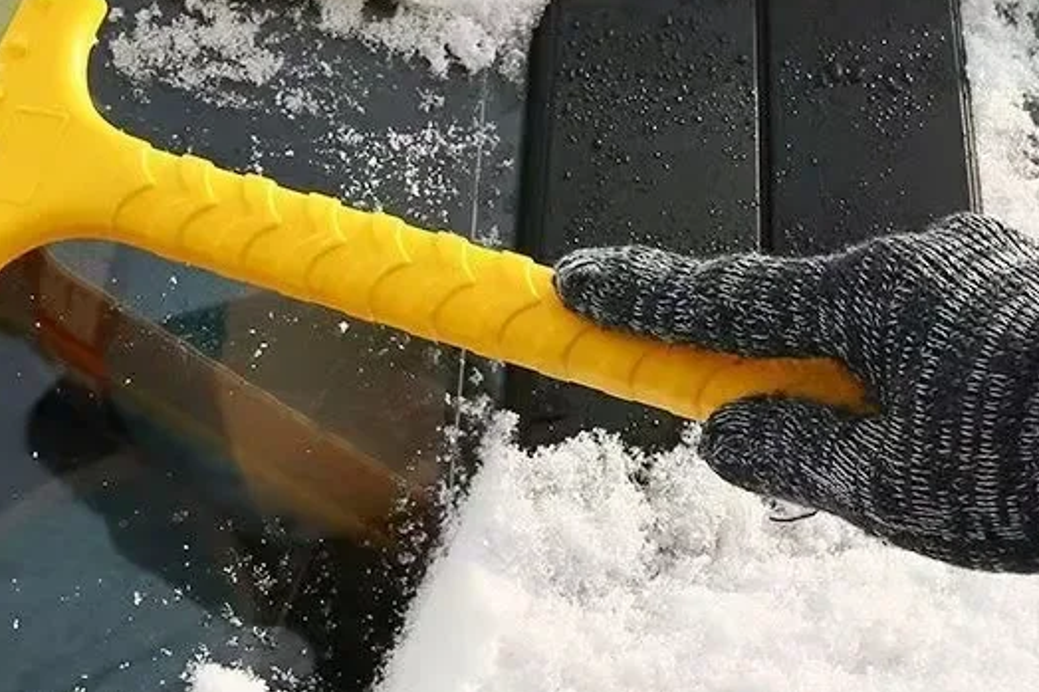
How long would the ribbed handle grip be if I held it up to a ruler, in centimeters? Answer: 16.7 cm.
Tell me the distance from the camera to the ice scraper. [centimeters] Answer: 56.9 cm.
